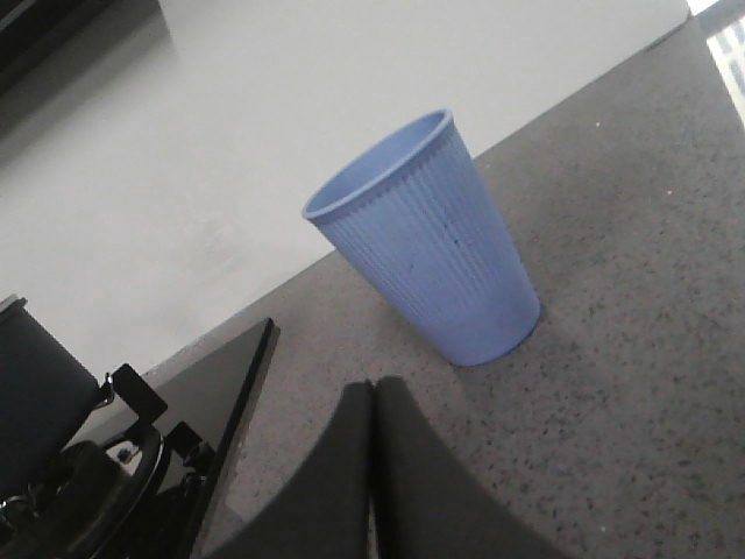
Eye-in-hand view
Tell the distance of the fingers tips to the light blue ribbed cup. It's 0.13 m.
